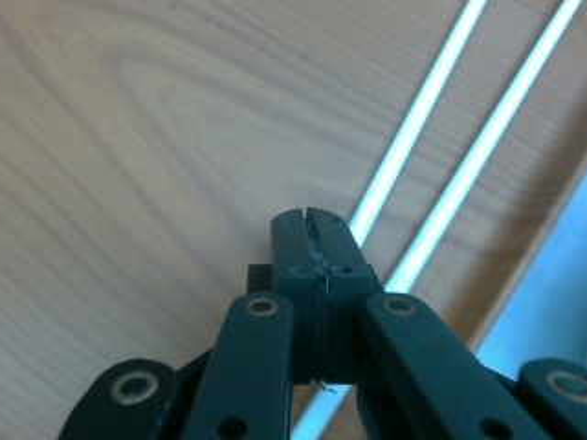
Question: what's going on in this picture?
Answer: a closed dark gripper is over a wood-grain surface with two thin pale rods lying side by side, and there's a blue area off to the right.

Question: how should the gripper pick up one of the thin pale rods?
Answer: open the jaws, straddle one rod, close gently

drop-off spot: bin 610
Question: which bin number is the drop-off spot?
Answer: the drop-off spot is bin 610.

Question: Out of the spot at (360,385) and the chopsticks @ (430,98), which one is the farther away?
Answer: the chopsticks @ (430,98)

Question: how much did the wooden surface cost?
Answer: i can't tell what it cost from a photo.

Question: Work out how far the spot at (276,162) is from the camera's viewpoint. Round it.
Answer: approximately 0.12m

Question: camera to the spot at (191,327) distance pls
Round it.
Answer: approximately 0.11m

